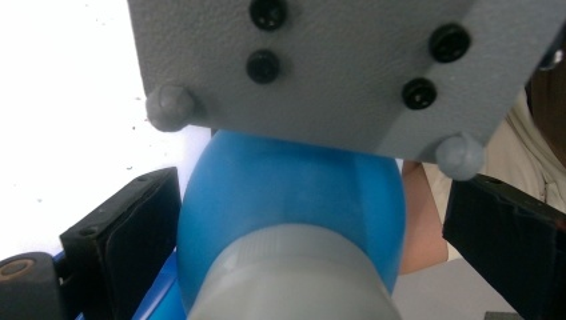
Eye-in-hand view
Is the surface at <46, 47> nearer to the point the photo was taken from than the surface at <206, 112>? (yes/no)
no
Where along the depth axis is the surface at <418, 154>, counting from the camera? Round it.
6 cm
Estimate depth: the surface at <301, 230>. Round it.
7 cm
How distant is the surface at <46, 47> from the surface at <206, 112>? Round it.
33 cm
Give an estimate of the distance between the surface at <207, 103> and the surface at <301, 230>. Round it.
4 cm
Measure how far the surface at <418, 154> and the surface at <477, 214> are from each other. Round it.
3 cm
